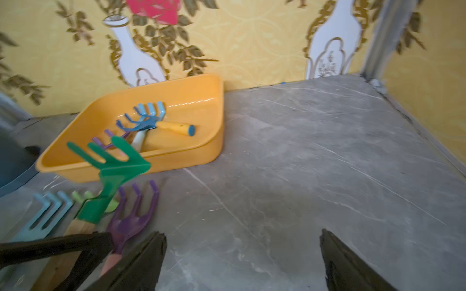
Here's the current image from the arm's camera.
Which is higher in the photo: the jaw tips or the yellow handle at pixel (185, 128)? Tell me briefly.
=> The yellow handle at pixel (185, 128) is higher in the photo.
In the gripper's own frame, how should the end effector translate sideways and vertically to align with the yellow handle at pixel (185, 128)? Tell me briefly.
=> Go 11.9 cm left and 4.6 cm down.
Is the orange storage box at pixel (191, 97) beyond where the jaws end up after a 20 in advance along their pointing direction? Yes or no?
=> no
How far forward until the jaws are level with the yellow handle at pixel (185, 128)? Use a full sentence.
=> Counting only the direction the gripper points, the yellow handle at pixel (185, 128) is ahead of the jaw tips by 28.9 cm.
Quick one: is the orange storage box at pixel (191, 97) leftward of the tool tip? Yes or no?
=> yes
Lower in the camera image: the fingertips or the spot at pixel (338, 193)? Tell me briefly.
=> The fingertips are lower in the camera image.
